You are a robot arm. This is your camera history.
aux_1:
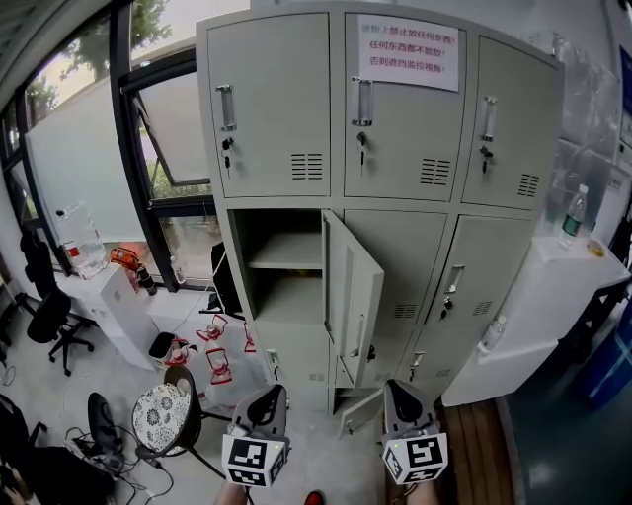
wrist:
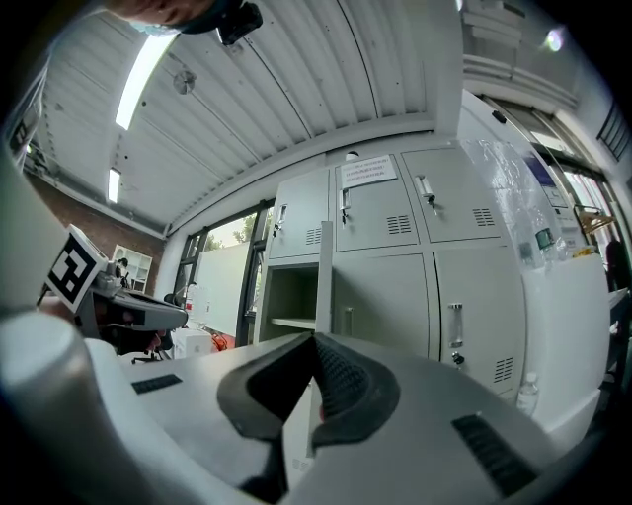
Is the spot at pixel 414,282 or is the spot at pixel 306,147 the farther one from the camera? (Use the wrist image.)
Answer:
spot at pixel 306,147
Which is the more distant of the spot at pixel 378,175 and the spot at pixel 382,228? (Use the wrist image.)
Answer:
spot at pixel 378,175
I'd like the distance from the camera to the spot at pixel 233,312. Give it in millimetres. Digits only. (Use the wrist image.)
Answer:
1652
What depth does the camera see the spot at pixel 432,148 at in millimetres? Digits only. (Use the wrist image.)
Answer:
443
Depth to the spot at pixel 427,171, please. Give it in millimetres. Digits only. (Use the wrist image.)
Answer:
429
